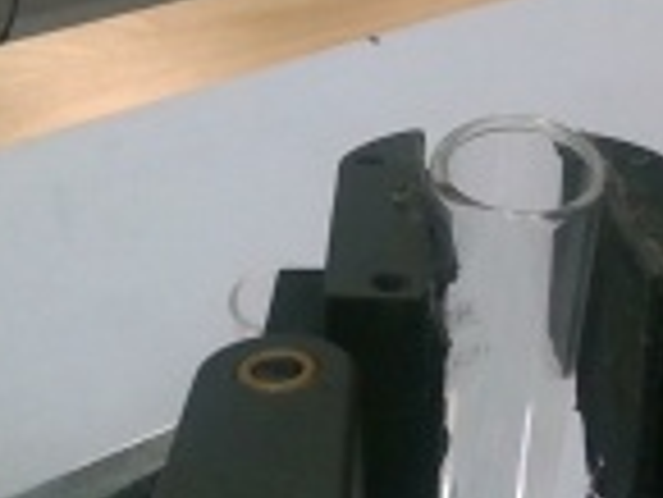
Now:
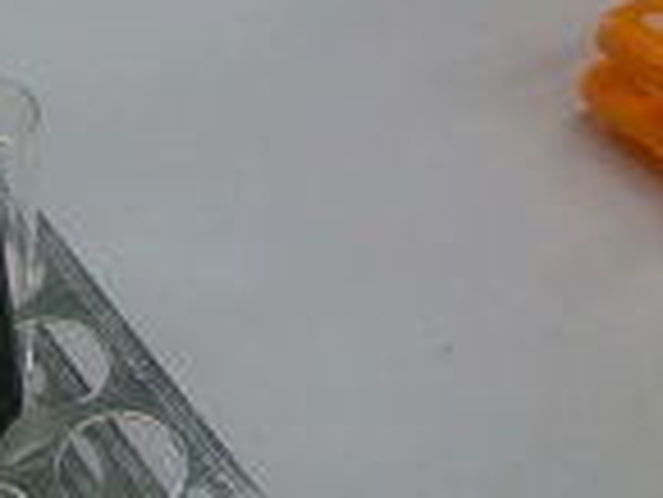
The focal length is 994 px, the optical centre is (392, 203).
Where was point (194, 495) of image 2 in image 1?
out of view
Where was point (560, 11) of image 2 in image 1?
out of view
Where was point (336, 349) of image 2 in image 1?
out of view
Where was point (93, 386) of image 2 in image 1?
out of view
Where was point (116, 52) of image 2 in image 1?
hidden
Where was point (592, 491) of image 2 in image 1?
out of view
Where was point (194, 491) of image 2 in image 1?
out of view
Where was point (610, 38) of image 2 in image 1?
out of view
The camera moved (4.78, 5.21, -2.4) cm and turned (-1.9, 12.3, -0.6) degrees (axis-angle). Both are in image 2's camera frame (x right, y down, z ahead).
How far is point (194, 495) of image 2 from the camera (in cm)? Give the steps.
In image 1: out of view, so can't triangulate
Estimated depth ≈ 14.9 cm
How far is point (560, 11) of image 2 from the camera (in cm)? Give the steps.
In image 1: out of view, so can't triangulate
Estimated depth ≈ 44.3 cm
